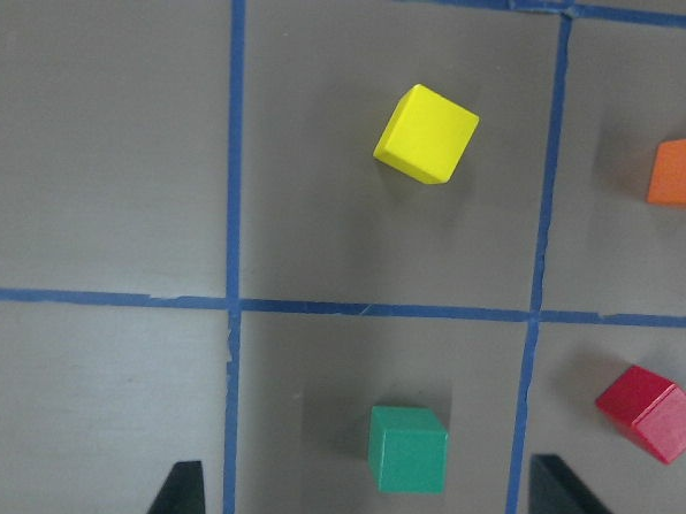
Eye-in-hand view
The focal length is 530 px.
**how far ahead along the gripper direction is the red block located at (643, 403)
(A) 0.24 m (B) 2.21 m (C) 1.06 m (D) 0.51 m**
A

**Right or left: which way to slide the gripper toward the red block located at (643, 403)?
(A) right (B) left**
A

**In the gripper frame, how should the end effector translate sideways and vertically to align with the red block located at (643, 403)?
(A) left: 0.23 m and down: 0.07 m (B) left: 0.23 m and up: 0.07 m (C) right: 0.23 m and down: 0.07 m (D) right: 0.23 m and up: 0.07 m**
C

